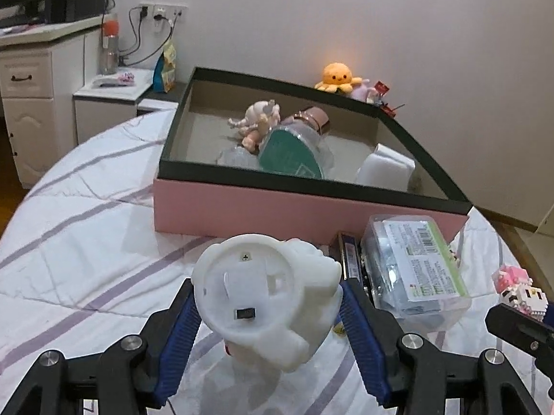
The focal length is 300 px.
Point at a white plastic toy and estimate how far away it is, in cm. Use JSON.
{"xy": [271, 296], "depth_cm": 9.5}
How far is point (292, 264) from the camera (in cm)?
10.0
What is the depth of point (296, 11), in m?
1.155
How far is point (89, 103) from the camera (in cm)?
99.7
